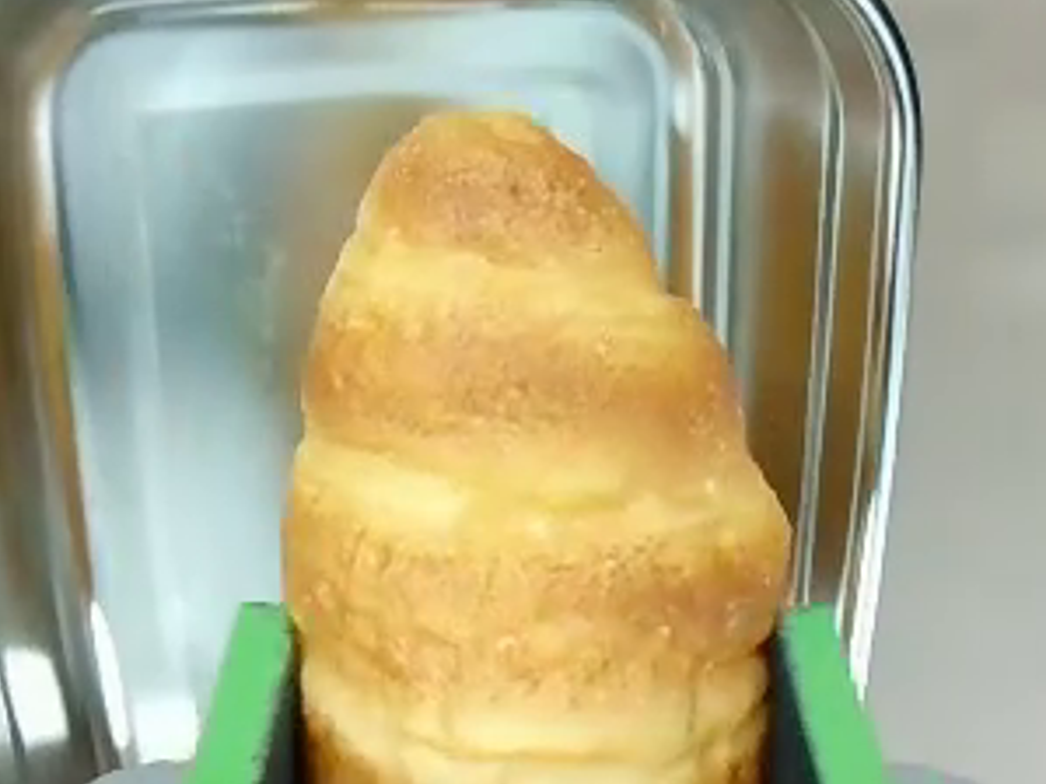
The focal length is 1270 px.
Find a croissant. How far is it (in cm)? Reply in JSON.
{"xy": [533, 540], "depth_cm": 12.0}
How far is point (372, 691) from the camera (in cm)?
12.2
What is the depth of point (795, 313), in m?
0.184
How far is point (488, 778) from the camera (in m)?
0.118
